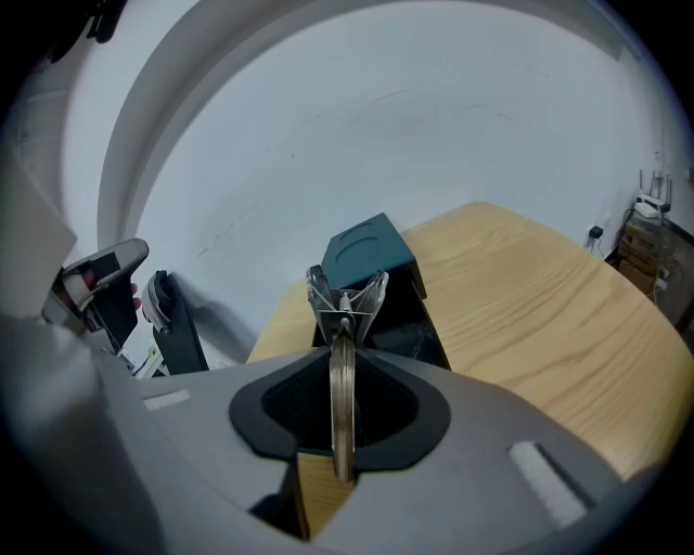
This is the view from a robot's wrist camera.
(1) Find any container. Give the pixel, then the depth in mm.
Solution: (374, 254), 237 mm
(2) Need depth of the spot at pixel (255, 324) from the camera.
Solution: approx. 641 mm
